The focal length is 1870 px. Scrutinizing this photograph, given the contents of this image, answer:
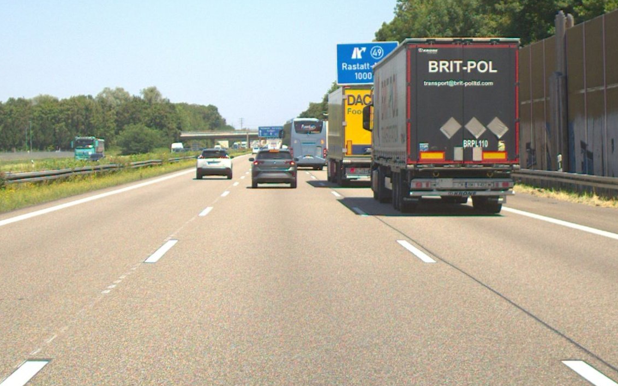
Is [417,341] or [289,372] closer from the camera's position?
[289,372]

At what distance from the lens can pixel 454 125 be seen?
40.9 m

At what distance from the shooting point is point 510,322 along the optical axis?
16627mm

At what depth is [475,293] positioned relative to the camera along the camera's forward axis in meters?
19.7

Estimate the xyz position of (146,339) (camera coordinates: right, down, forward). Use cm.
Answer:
(-131, 118, 1513)

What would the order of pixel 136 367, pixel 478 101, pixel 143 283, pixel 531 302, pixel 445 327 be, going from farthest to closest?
pixel 478 101, pixel 143 283, pixel 531 302, pixel 445 327, pixel 136 367

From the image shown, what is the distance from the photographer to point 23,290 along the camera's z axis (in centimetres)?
2036

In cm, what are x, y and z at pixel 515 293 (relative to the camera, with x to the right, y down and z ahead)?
(218, 106, 1982)

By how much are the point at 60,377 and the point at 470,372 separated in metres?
2.80

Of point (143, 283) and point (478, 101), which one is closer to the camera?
point (143, 283)

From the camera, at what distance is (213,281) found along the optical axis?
853 inches

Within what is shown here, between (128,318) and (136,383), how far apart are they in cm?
461

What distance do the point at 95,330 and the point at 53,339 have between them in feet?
2.34

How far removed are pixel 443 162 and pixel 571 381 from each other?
28511 mm

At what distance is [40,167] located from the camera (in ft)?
209

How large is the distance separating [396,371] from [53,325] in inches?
172

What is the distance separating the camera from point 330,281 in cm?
2168

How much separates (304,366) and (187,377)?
1000 mm

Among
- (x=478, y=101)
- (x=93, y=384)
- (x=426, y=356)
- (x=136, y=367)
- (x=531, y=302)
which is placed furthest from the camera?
(x=478, y=101)

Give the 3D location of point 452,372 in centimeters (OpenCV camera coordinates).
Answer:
(98, 122, 1284)

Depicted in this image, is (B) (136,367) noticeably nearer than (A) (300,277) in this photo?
Yes

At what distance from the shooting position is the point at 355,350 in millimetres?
14206

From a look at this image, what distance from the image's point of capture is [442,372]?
42.2 feet
